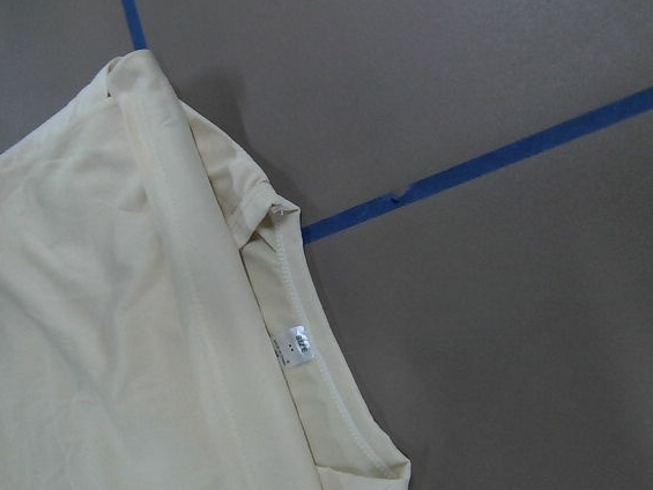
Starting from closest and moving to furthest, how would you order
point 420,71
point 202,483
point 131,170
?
point 420,71 → point 202,483 → point 131,170

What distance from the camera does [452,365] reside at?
27.4 centimetres

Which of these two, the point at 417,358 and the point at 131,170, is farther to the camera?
the point at 131,170

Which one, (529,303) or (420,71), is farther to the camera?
(420,71)

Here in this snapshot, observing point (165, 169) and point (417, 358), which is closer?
point (417, 358)

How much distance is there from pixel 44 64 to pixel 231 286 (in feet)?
0.776

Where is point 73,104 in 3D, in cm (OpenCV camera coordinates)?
(-17.0, -9.5, 35.9)

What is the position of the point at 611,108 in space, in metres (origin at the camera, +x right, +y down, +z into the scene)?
(0.137, -0.066, 0.257)

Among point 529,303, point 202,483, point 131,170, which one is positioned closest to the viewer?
point 529,303

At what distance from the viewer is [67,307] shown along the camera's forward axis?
359 millimetres

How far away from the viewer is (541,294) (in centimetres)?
26.2

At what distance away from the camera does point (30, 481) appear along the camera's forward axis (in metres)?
0.364

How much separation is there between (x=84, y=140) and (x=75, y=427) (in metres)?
0.189

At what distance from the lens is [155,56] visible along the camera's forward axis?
356 millimetres

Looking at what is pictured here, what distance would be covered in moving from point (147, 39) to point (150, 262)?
0.496ft

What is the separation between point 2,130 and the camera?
40.4 cm

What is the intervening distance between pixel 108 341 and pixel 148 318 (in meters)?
0.033

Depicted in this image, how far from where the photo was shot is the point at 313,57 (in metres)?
0.311

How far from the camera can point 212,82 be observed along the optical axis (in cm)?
33.7

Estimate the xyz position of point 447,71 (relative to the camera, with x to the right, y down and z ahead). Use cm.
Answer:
(6.4, -9.2, 28.3)

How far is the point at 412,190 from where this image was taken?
0.287 meters

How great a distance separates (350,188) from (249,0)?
5.45 inches

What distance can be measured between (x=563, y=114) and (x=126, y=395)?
0.300m
